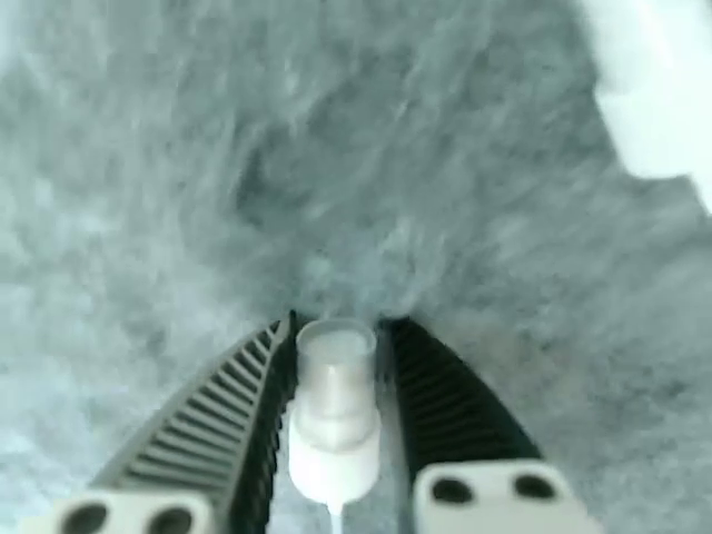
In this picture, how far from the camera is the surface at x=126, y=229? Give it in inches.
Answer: Roughly 4.2 inches.
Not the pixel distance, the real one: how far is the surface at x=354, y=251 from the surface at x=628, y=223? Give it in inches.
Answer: They're about 2.4 inches apart.
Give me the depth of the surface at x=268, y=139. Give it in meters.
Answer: About 0.100 meters.
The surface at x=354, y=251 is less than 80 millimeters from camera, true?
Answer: Nope
